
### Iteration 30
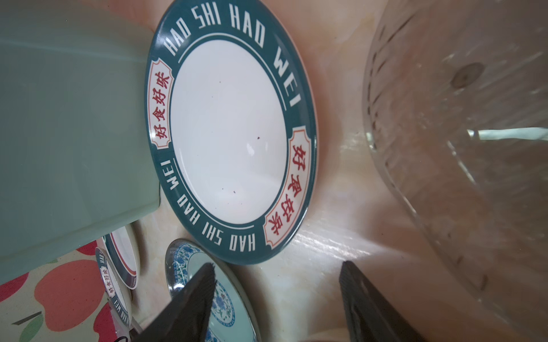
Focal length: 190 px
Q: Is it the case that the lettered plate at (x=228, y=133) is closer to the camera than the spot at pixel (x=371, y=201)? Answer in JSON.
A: {"value": false}
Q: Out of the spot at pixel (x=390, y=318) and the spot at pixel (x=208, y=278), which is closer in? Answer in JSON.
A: {"value": "spot at pixel (x=390, y=318)"}
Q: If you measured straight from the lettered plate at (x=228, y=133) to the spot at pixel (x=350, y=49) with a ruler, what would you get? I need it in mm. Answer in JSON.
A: {"value_mm": 98}
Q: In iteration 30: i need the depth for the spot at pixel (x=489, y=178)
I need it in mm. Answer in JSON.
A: {"value_mm": 74}

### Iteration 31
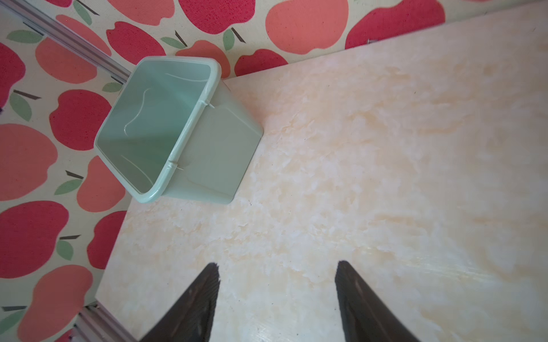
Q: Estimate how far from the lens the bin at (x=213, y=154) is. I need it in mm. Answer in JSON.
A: {"value_mm": 363}
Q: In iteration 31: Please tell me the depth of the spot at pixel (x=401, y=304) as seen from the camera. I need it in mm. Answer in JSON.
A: {"value_mm": 262}
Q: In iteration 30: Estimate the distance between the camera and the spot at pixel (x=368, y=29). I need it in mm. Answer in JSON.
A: {"value_mm": 87}
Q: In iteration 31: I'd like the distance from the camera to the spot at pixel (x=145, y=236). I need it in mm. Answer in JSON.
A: {"value_mm": 575}
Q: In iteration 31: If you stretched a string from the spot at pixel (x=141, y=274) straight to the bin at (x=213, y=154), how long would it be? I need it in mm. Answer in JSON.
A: {"value_mm": 427}
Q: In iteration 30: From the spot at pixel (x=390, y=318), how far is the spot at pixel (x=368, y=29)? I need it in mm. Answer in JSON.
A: {"value_mm": 107}
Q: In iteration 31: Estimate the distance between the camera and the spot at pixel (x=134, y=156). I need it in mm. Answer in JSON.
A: {"value_mm": 499}
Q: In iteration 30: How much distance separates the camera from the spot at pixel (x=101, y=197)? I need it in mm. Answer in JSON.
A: {"value_mm": 185}
